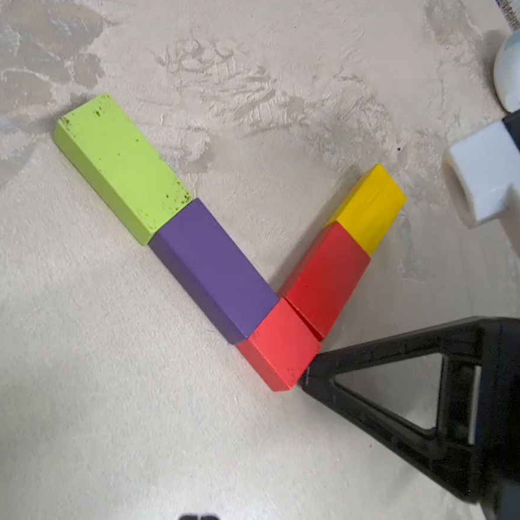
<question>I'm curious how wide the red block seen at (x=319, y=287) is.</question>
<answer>Approx. 0.033 metres</answer>
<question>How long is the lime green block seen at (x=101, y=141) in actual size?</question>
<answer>Approx. 0.062 metres</answer>
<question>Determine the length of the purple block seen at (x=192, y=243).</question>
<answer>Approx. 0.061 metres</answer>
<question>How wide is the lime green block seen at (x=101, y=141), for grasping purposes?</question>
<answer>Approx. 0.033 metres</answer>
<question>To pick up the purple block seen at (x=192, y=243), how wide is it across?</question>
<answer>Approx. 0.031 metres</answer>
